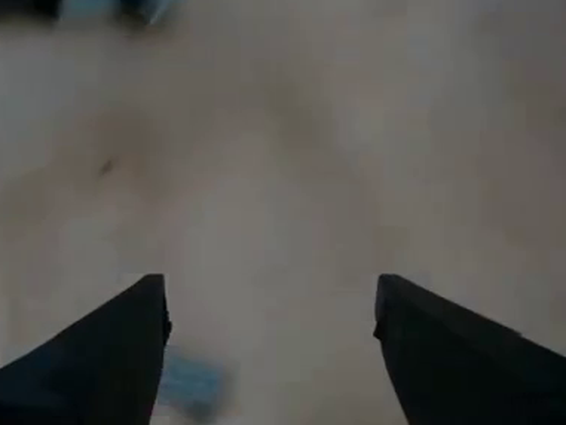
The camera is separated from pixel (14, 106) by 303 mm.
The camera is separated from pixel (453, 199) by 249 mm.
The camera is separated from pixel (563, 269) by 232 mm.
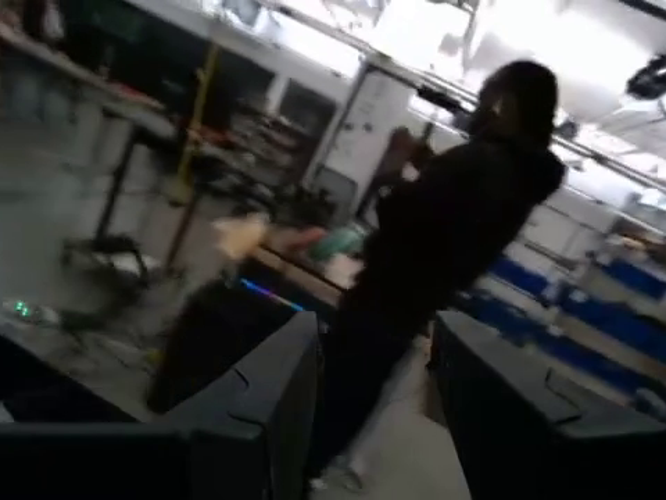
The camera is separated from pixel (15, 77) by 3986 mm.
The camera is separated from pixel (4, 27) by 3885 mm.
The camera is separated from pixel (274, 350) by 83 mm.
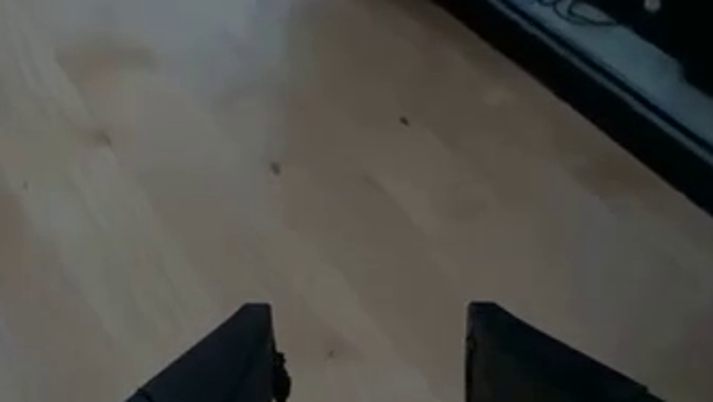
The camera is separated from pixel (608, 248) by 291 mm.
The camera is separated from pixel (13, 142) by 261 mm.
The camera is separated from pixel (250, 115) by 303 mm.
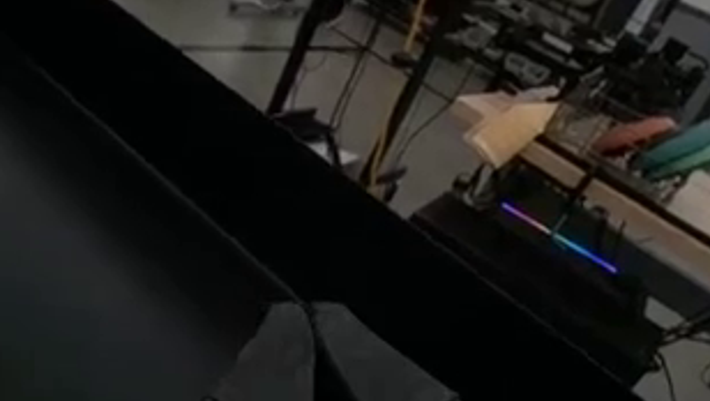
The camera is separated from pixel (554, 183) by 2091 mm.
The camera is separated from pixel (254, 321) by 201 mm.
The camera is separated from pixel (227, 337) by 190 mm.
